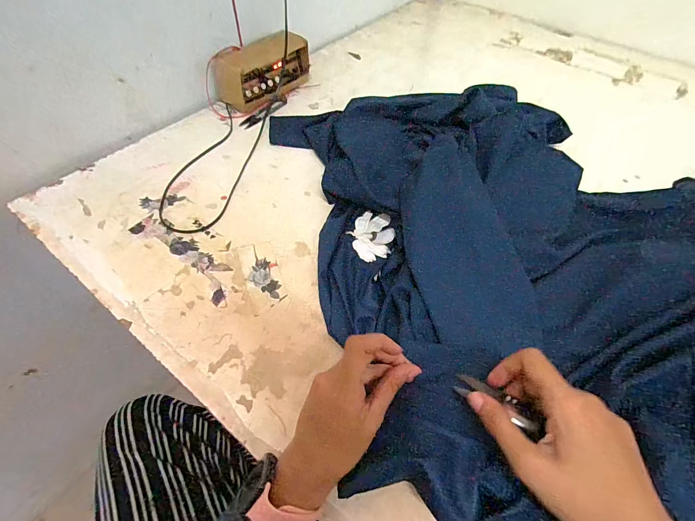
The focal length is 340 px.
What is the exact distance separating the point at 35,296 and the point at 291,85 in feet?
2.146

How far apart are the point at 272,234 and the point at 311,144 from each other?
19.4 cm

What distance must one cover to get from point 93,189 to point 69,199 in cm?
3.3

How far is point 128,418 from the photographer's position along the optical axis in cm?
51.3

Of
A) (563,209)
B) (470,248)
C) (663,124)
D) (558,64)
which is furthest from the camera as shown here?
(558,64)

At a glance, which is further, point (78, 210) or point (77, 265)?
point (78, 210)

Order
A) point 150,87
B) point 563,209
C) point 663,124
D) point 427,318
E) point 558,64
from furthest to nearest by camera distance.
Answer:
point 558,64
point 663,124
point 150,87
point 563,209
point 427,318

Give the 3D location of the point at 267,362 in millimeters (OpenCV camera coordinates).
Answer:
(-87, 112, 369)

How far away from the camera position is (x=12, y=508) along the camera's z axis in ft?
2.743

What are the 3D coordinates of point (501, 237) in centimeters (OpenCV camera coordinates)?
(19.3, -2.8, 42.2)

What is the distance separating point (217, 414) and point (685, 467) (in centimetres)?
41.7

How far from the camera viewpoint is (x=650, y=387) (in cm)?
31.1

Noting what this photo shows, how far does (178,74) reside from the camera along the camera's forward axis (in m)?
0.575

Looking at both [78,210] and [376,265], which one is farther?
[78,210]

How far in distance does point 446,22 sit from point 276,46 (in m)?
0.507

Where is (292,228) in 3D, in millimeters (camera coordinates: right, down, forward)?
(-78, -46, 479)

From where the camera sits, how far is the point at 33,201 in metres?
0.477

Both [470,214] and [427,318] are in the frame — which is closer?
[427,318]

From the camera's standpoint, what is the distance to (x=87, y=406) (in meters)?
0.887

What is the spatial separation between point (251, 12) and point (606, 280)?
2.332 feet

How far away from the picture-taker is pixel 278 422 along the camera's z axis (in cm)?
33.4

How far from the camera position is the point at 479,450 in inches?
10.68

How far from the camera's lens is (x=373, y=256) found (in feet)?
1.436
